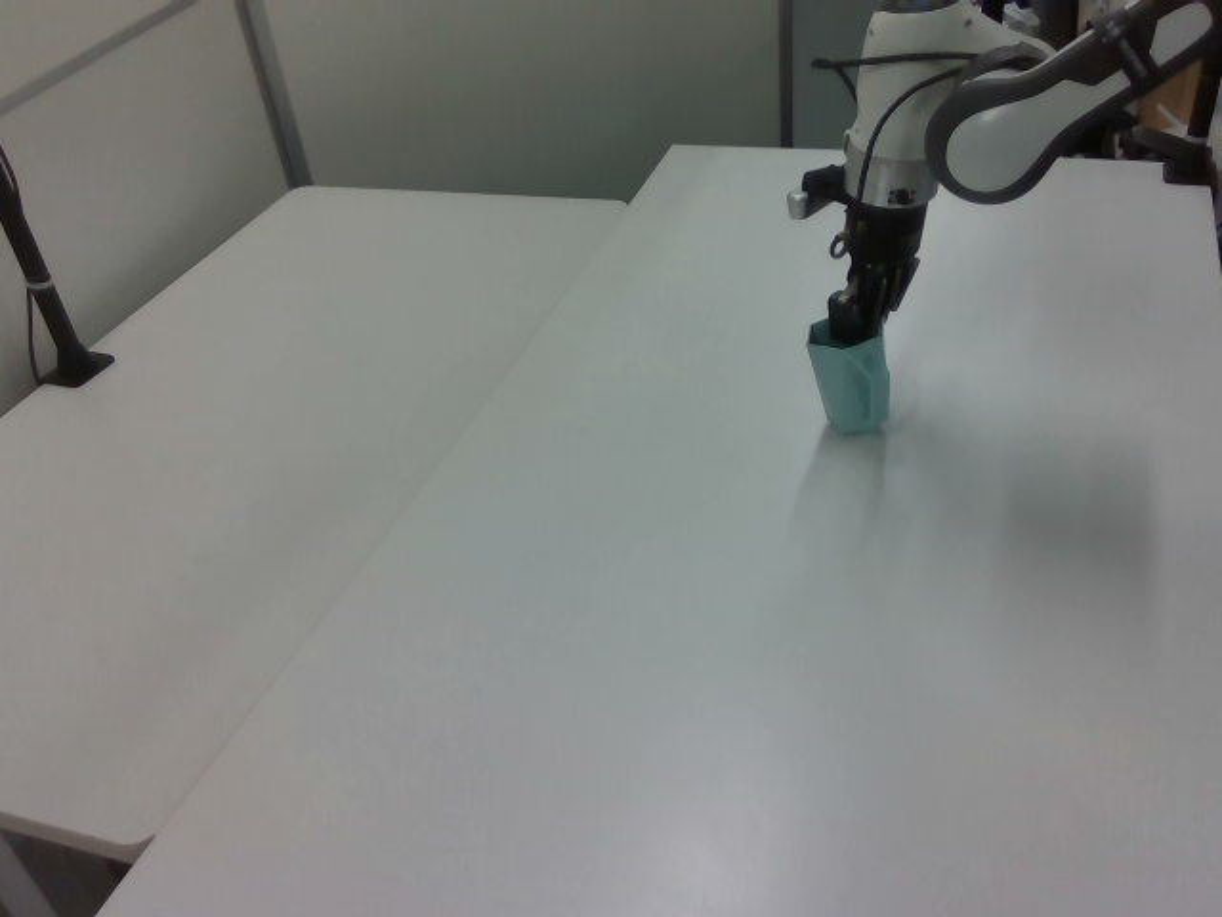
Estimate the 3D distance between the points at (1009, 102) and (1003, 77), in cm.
3.5
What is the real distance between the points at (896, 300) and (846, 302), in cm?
9.6
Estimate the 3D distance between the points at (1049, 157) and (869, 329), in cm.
30.5
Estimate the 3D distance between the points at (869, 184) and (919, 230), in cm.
7.6
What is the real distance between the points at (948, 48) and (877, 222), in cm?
16.9
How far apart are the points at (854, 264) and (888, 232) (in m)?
0.051
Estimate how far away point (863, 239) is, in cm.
111.3
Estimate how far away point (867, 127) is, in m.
1.049
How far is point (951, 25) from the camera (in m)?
0.978
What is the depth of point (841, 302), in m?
1.142
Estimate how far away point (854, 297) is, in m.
1.128
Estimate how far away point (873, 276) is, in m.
1.139
